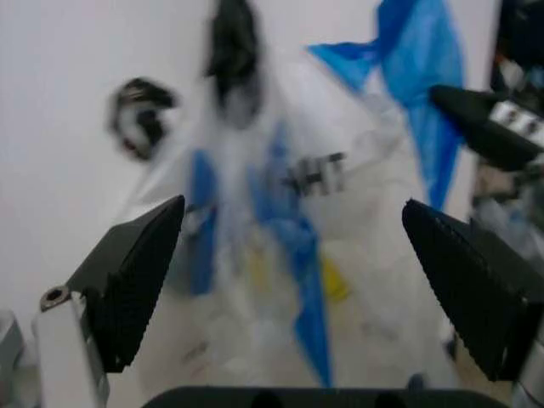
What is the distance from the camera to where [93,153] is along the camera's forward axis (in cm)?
26.2

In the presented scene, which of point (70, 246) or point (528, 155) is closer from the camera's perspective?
point (528, 155)

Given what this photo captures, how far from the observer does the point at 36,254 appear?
0.847 ft

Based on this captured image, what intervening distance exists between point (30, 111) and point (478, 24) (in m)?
0.654

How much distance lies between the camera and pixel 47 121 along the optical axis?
24.1cm

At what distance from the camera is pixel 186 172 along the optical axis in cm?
29.7

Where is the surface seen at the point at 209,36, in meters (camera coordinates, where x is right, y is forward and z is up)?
(-0.064, 0.288, 0.132)

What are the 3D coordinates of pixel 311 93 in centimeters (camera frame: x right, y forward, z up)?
(5.4, 36.0, 10.9)

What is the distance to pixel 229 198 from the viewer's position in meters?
0.331

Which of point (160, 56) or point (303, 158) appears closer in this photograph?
point (160, 56)

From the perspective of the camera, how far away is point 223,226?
0.332 metres

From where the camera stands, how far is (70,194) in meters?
0.261

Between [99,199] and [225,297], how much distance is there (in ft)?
0.542

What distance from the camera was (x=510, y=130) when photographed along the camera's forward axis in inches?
6.32

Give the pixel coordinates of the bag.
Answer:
(280, 229)

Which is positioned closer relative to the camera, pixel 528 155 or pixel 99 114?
pixel 528 155

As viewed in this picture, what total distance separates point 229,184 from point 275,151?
0.217 feet

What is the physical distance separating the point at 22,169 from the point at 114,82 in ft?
0.317
